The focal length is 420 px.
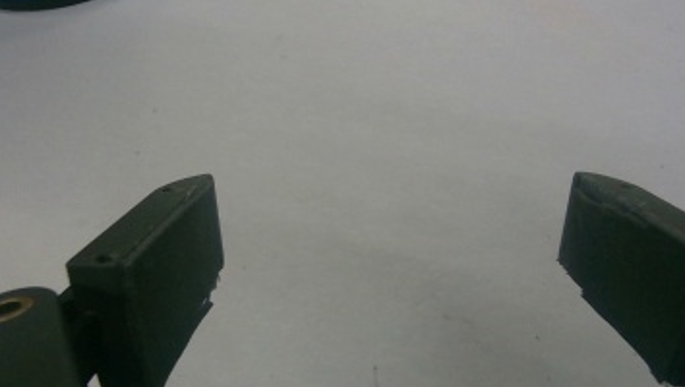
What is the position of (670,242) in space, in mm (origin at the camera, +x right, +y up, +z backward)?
(56, -8, -69)

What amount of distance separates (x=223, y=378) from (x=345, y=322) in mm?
41

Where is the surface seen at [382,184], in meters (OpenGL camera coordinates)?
(0.015, 0.003, -0.159)

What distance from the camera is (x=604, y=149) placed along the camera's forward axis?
0.159m

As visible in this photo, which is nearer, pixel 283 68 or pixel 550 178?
pixel 550 178

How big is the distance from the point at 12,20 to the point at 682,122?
0.320 metres

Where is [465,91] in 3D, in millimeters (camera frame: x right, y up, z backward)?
(53, 43, -178)

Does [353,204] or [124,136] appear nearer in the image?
[353,204]

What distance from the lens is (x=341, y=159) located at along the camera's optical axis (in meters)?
0.166

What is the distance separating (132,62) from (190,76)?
0.104 feet

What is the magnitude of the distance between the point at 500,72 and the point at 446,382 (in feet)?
0.428

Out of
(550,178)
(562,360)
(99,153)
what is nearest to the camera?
(562,360)

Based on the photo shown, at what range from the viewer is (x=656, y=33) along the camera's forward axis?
18.7 centimetres

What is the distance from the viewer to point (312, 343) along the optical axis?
132mm

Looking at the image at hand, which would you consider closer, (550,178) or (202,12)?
(550,178)

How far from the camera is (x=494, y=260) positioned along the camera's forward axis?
140mm

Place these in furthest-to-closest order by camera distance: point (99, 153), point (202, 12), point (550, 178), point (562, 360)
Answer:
point (202, 12) → point (99, 153) → point (550, 178) → point (562, 360)

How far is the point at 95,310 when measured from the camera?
0.067 m

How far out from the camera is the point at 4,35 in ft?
0.722

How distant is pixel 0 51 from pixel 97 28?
0.047m

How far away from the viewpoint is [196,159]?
17.1cm

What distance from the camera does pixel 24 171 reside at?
17.5 centimetres

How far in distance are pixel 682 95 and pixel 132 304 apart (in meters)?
0.211
